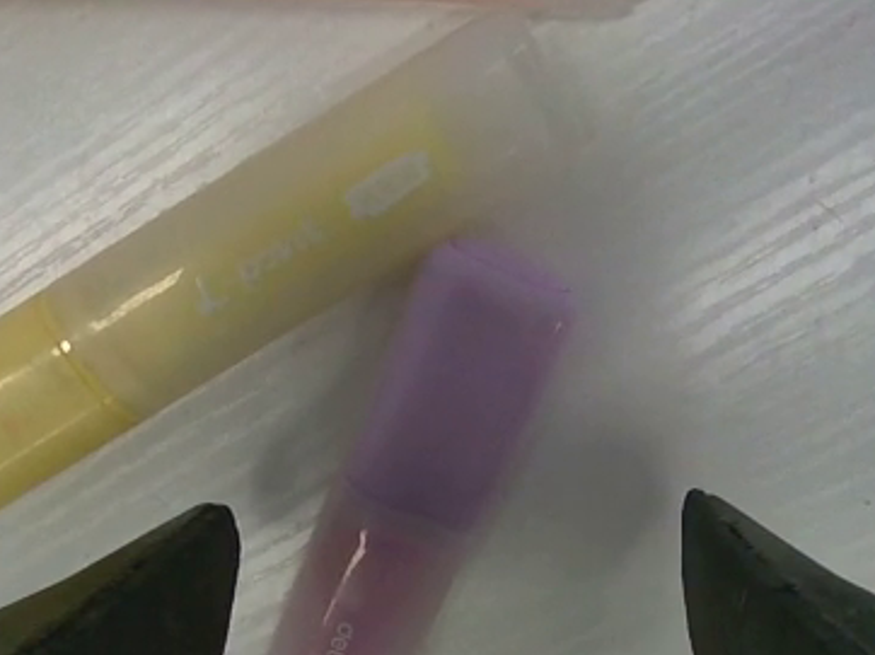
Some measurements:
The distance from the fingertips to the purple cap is 32 mm.
